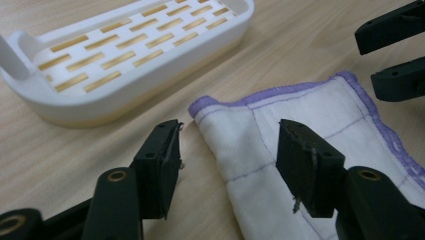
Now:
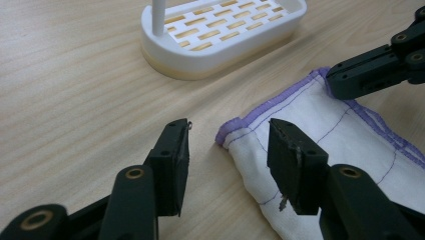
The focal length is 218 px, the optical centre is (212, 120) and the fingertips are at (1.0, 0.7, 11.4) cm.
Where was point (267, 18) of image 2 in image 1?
[205, 26]
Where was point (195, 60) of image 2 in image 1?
[86, 106]
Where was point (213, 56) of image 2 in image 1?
[116, 94]
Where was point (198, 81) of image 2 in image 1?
[104, 126]
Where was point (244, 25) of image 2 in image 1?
[171, 39]
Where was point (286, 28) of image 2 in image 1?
[231, 36]
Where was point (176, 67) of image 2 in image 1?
[61, 117]
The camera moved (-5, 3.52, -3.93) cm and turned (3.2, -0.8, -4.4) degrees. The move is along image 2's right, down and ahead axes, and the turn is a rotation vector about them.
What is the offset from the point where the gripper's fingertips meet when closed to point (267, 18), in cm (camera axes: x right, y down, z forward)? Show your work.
In image 1: (205, 26)
Lens distortion: small
Without the rotation = (205, 26) rotated by (-3.2, 0.8, 4.4) degrees = (215, 40)
Parallax in x = 215 - 267 = -52 px
Pixels from centre = 215 - 212 = 3 px
Depth = (focal length * move right - pixels from centre * move ahead) / parallax = (218 * (-5) - 3 * (-3.93)) / (-52) = (-1090 - (-11.79)) / (-52) = -1078.21 / (-52) = 20.7 cm
Right of the camera = (x - centre x) * depth / focal length = (267 - 212) * 20.7 / 218 = 5.2 cm
Down from the camera = (y - centre y) * depth / focal length = (18 - 120) * 20.7 / 218 = -9.7 cm
Offset = (right, down, depth) - fingertips = (5.2, -9.7, 20.7) - (1.0, 0.7, 11.4) = (4.2, -10.4, 9.3) cm
Is that point where the fingertips would close? no
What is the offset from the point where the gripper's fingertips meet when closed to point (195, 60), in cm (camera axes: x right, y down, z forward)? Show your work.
In image 1: (86, 106)
Lens distortion: small
Without the rotation = (86, 106) rotated by (-3.2, 0.8, 4.4) degrees = (91, 109)
Parallax in x = 91 - 195 = -104 px
Pixels from centre = 91 - 212 = -121 px
Depth = (focal length * move right - pixels from centre * move ahead) / parallax = (218 * (-5) - (-121) * (-3.93)) / (-104) = (-1090 - 475.53) / (-104) = -1565.53 / (-104) = 15.1 cm
Right of the camera = (x - centre x) * depth / focal length = (195 - 212) * 15.1 / 218 = -1.2 cm
Down from the camera = (y - centre y) * depth / focal length = (60 - 120) * 15.1 / 218 = -4.2 cm
Offset = (right, down, depth) - fingertips = (-1.2, -4.2, 15.1) - (1.0, 0.7, 11.4) = (-2.2, -4.9, 3.7) cm
Is that point where the fingertips would close? no
